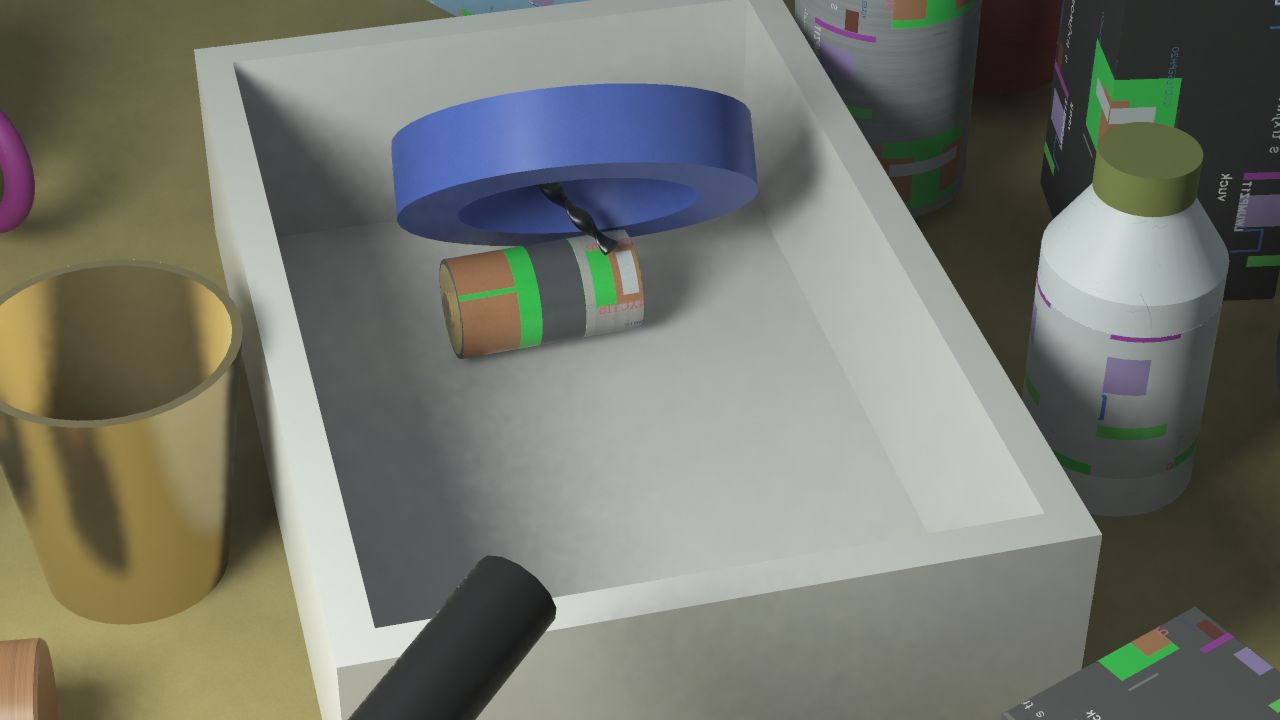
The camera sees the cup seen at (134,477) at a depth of 0.700 m.
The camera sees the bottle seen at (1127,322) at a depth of 0.739 m.
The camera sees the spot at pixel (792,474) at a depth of 0.794 m.
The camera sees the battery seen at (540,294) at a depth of 0.823 m.
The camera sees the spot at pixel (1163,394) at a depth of 0.756 m.
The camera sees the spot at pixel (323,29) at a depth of 1.011 m.
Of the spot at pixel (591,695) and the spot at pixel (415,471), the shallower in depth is the spot at pixel (591,695).
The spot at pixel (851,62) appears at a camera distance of 0.862 m.
